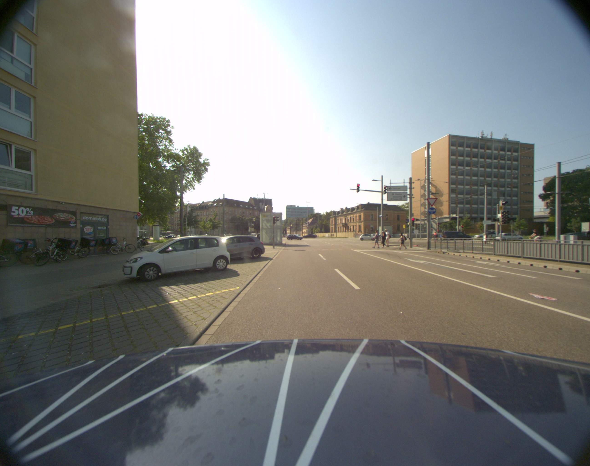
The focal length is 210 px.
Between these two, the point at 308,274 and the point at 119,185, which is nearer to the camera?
the point at 308,274

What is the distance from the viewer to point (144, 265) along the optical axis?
6778 millimetres

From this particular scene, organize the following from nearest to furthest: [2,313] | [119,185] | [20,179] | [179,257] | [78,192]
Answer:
[2,313] → [179,257] → [20,179] → [78,192] → [119,185]

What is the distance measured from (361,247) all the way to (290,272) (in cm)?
1347

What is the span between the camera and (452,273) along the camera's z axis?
794 centimetres

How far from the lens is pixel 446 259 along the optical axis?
11943 millimetres

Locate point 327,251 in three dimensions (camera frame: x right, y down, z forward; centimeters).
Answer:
(269, 152, 1716)

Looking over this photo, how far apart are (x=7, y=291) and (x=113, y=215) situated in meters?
10.5

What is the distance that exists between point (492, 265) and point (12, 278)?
20535 mm

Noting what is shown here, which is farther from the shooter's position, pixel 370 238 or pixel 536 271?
pixel 370 238

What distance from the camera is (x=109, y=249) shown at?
1438 cm

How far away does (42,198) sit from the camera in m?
10.9

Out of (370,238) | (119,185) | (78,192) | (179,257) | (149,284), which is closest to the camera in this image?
(149,284)

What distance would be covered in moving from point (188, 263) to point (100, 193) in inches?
471

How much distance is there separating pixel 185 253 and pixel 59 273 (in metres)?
5.35

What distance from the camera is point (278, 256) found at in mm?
14625

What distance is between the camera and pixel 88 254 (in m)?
12.7

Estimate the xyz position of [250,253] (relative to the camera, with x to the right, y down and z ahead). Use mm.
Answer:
(-2615, 1234, 12224)

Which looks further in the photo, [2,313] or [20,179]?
[20,179]

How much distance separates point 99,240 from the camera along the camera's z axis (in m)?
14.3

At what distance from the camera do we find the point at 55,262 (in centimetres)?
1048

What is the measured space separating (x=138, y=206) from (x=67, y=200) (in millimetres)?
5383

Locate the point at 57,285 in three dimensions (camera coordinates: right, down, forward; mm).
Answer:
(-7990, 1780, 7031)
